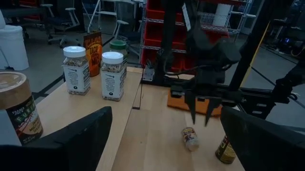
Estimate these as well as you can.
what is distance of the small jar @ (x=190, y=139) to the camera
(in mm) 438 mm
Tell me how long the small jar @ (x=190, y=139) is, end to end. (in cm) 6.8 cm
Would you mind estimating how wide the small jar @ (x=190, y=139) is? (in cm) 4.3 cm
